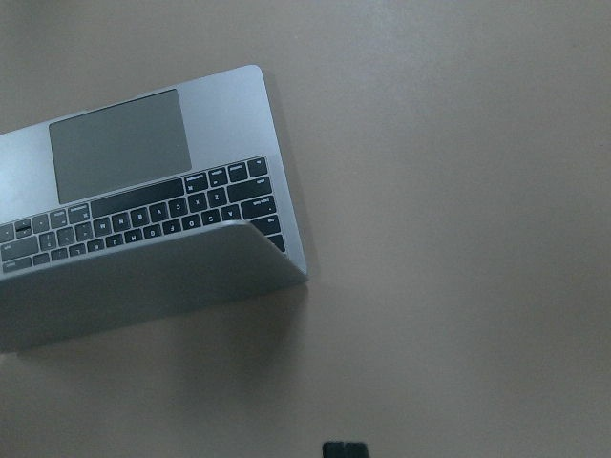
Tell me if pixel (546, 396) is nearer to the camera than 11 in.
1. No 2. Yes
1.
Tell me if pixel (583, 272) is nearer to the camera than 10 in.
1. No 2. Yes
1.
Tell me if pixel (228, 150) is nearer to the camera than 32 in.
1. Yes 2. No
1.
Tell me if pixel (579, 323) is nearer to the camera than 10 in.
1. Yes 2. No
2.
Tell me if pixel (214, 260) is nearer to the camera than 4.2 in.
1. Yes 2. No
2.
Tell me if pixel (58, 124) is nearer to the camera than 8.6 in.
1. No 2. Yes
1.
